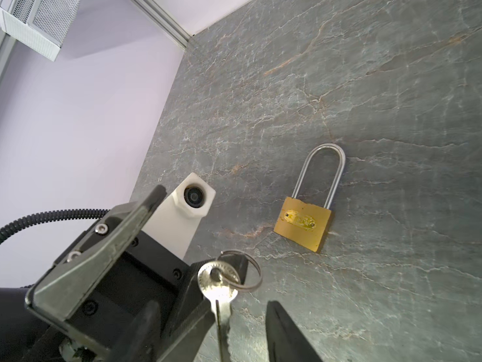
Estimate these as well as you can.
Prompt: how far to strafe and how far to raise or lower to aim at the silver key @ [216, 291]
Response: 0.3 cm right / 0.5 cm up.

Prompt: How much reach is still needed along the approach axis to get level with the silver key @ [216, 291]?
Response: 0.6 cm.

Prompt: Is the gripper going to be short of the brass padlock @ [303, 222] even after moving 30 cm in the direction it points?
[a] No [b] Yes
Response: [a] No

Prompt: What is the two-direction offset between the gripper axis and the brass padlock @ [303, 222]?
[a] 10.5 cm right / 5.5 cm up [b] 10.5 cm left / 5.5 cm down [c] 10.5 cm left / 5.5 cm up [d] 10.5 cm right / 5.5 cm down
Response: [d] 10.5 cm right / 5.5 cm down

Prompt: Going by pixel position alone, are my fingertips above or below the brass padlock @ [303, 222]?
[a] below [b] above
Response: [a] below

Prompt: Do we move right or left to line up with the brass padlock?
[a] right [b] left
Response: [a] right

